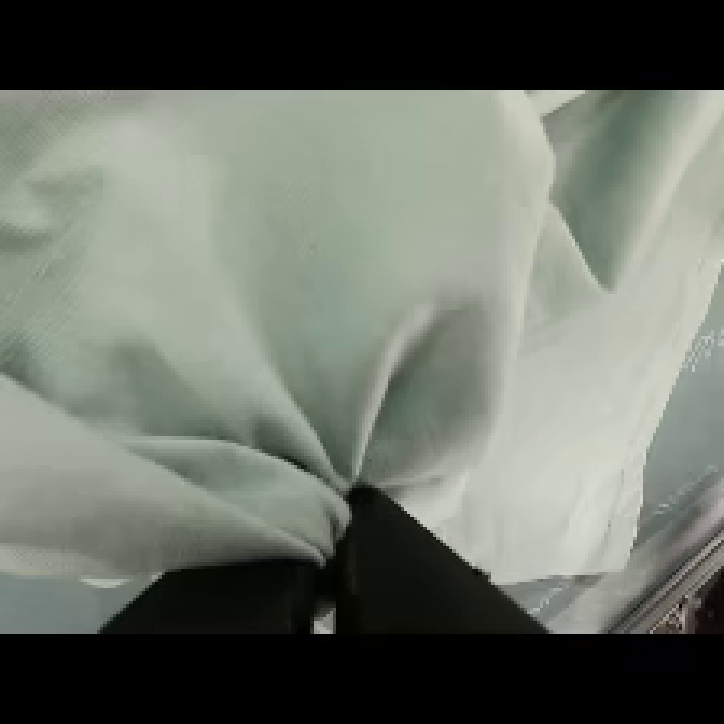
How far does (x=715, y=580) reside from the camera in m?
0.558

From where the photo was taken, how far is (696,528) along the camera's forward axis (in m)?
0.523

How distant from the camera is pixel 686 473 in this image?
0.477 m

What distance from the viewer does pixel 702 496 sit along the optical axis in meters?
0.509

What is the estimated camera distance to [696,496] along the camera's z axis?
50.2 cm

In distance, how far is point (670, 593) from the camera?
521 millimetres

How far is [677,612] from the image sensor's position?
0.534 m

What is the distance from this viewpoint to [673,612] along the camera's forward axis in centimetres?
53.1

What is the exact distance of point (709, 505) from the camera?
523 millimetres
